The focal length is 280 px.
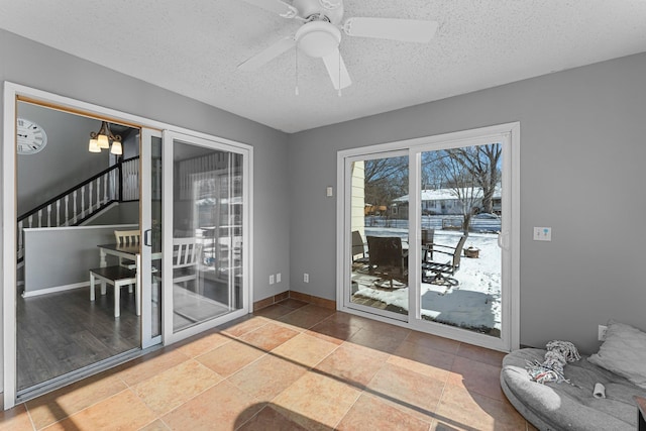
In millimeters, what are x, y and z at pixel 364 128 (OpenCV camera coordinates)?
(531, -1100, 3521)

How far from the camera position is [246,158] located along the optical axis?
3580 mm

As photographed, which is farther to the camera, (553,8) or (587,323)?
(587,323)

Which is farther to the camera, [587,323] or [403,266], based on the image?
[403,266]

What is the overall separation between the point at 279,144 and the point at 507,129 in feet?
9.20

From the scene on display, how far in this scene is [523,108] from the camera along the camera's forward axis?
99.7 inches

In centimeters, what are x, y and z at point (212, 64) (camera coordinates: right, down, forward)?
(-91, -125, 229)

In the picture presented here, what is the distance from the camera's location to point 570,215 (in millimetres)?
2346

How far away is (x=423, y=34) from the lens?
147cm

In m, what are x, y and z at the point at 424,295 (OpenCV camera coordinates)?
(1.15, 0.90, 3.15)

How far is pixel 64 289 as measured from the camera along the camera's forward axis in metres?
4.50

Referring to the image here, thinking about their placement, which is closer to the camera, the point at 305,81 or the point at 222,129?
the point at 305,81

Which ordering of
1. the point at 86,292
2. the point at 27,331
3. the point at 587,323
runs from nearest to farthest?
the point at 587,323
the point at 27,331
the point at 86,292

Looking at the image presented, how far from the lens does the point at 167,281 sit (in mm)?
2781

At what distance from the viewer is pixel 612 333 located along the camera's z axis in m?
2.04

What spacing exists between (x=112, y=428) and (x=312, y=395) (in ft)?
4.08

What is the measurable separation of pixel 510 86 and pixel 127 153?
7.16 meters

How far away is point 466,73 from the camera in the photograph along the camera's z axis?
7.96 feet

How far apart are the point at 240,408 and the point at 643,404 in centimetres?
202

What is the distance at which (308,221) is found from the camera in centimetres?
404

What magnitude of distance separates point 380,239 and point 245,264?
174 cm

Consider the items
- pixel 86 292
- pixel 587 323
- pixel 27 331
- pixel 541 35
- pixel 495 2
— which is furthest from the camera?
pixel 86 292

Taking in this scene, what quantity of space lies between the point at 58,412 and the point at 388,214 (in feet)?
10.7
